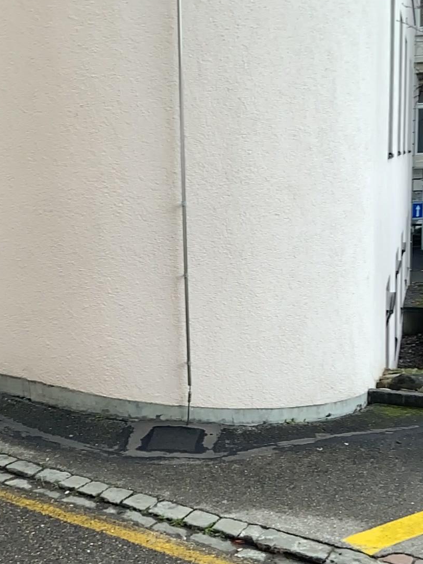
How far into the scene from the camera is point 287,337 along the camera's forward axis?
4995 millimetres

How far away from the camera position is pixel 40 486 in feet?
13.2

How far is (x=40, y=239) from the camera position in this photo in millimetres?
4898

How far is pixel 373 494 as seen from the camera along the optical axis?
3.96 metres

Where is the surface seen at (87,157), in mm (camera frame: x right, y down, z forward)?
(-700, -705, 4709)

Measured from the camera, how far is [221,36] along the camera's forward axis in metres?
4.58

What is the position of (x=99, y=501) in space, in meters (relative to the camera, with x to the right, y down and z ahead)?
(-0.52, 1.03, 3.83)

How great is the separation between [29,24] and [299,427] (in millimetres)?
2807

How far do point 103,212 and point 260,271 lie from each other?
965 millimetres

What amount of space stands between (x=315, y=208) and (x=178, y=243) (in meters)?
0.88

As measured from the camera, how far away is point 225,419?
4.94 meters

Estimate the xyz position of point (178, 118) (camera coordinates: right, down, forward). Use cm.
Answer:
(-19, -90, 460)

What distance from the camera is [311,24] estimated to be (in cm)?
487

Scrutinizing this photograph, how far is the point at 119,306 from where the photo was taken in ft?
15.8

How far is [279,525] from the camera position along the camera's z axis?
3.61 meters
